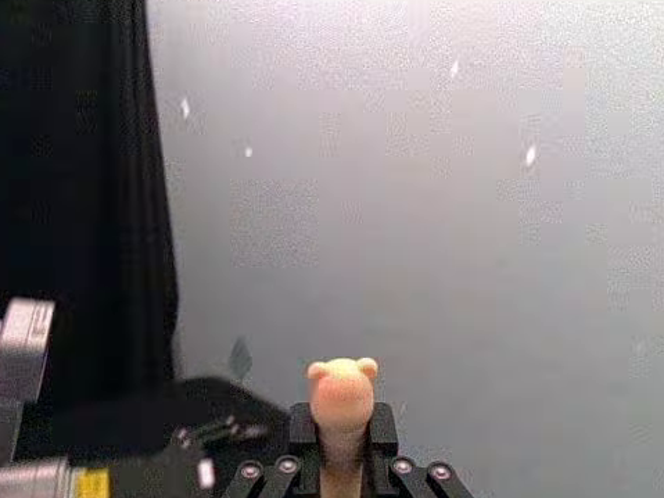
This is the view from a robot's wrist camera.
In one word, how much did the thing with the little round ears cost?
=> Unknown
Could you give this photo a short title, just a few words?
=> Bear-shaped object in a gripper
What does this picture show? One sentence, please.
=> A black gripper holds a pale peach object with a bear-like head in front of a plain grey surface, with a black curtain-like cloth and some blurry equipment on the left.
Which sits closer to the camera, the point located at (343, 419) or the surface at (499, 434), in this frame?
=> Going with the point located at (343, 419).
